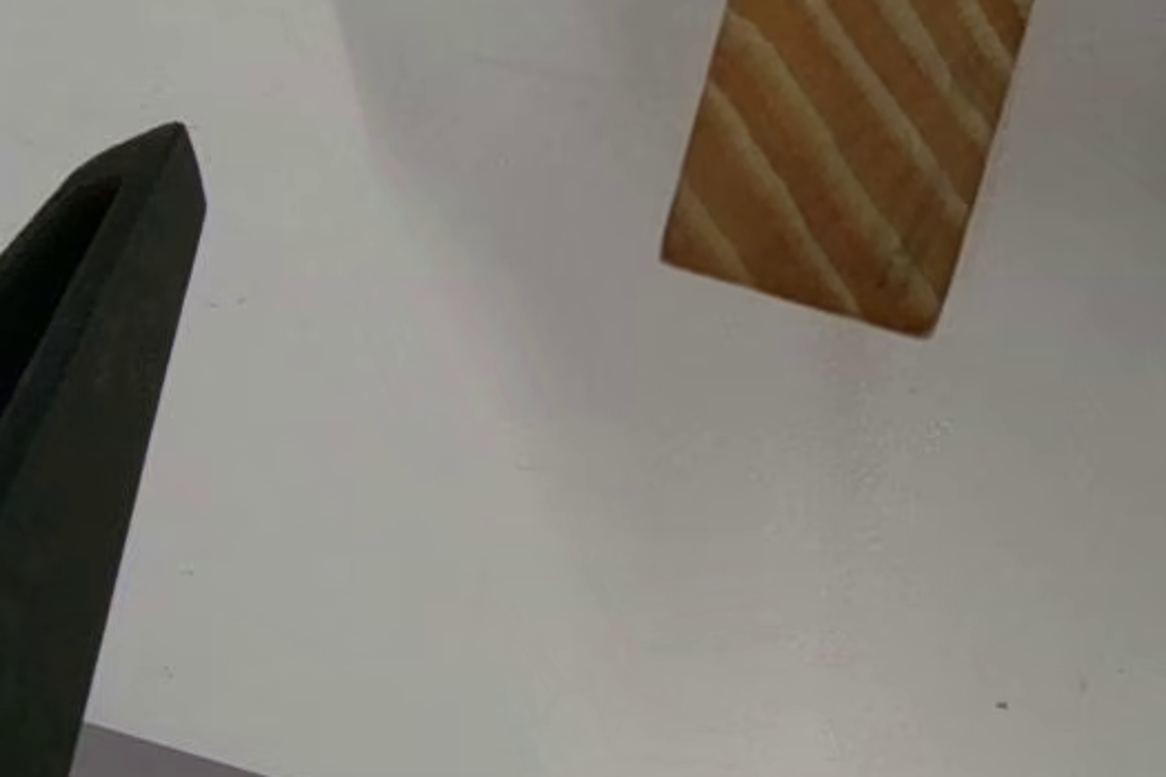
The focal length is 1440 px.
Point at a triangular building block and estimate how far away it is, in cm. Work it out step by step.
Pixel: (853, 105)
Edge pixels: (710, 64), (994, 144)
Size in pixels = √((994 - 710)² + (144 - 64)²) = 295 px
Real size ≈ 2.5 cm
Distance from the camera = focal length · real size / size in pixels = 1440 · 2.5 / 295 = 12.2 cm
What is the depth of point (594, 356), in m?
0.188
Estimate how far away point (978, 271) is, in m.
0.155
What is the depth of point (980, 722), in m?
0.230
